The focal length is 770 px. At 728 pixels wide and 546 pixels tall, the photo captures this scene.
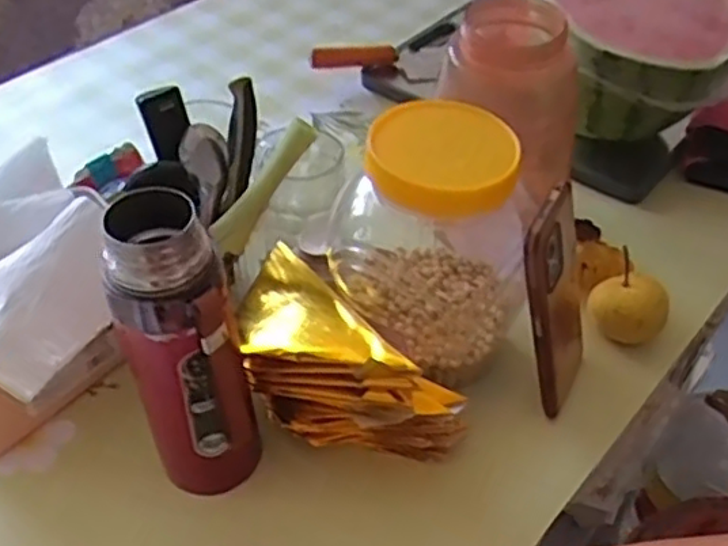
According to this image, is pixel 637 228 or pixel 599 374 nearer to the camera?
pixel 599 374

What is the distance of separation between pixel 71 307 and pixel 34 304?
0.067 feet

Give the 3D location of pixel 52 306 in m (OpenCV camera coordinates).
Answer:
(-0.188, 0.021, 0.476)

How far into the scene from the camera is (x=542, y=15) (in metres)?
0.603

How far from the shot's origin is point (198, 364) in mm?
434

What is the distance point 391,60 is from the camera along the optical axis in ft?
2.883

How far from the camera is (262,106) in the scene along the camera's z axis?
34.57 inches

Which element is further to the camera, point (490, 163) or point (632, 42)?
point (632, 42)

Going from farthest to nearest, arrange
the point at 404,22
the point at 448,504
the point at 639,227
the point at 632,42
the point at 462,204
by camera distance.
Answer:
the point at 404,22
the point at 639,227
the point at 632,42
the point at 448,504
the point at 462,204

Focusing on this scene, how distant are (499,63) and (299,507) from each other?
1.130 feet

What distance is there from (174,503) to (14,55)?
41.93 inches

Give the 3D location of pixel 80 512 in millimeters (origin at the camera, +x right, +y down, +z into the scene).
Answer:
(-187, 159, 511)

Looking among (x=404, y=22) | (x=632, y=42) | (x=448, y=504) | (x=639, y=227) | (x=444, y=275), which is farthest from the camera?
(x=404, y=22)

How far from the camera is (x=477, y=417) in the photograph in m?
0.556

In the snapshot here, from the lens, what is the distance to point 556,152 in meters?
0.624

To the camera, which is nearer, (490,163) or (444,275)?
(490,163)

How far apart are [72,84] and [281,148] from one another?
0.481 metres

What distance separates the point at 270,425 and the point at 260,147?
10.21 inches

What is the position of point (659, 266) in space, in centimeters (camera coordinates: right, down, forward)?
(29.9, -0.6, 77.3)

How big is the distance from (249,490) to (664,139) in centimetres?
57.0

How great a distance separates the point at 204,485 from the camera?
52.5 cm

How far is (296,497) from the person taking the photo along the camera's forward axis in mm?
529

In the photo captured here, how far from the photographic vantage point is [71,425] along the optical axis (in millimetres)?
558
